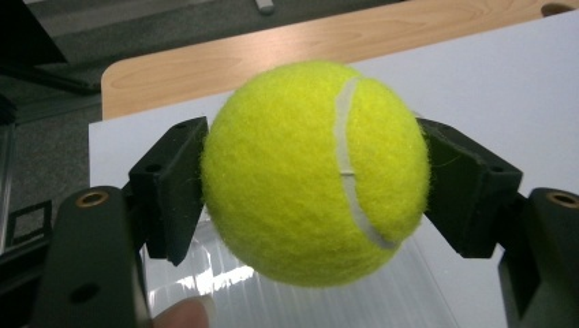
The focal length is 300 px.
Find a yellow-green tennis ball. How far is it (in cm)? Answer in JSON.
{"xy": [316, 171], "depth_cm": 7.4}
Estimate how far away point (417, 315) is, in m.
0.184
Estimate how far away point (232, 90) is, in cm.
29.3
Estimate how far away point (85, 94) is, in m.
1.179
